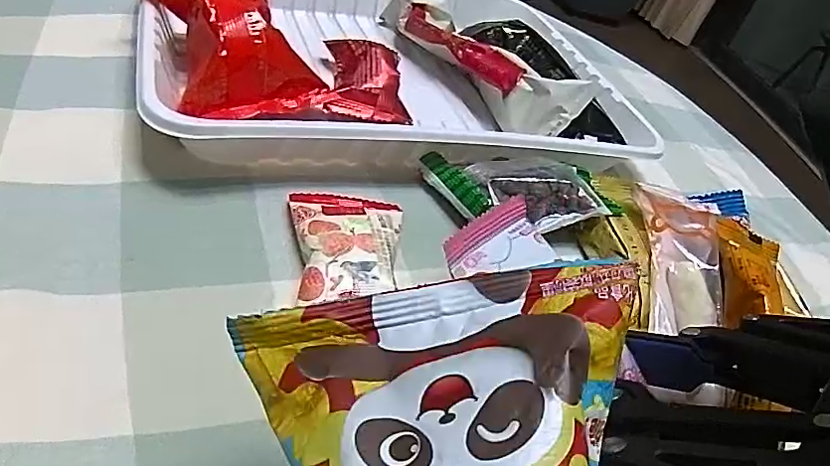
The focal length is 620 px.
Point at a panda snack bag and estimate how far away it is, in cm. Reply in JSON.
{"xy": [435, 421], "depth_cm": 9.6}
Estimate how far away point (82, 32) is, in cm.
29.0
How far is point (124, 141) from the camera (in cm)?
24.6
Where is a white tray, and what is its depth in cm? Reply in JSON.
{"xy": [314, 4], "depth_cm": 39.2}
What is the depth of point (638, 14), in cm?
256.7
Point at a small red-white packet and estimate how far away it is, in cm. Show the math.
Position in the image: (347, 236)
Edge pixels: (301, 249), (397, 241)
Apparent size = √((397 - 301)² + (249 - 241)²) = 96 px
Real size ≈ 3.9 cm
Depth = focal length × real size / apparent size = 620 × 3.9 / 96 = 25.2 cm
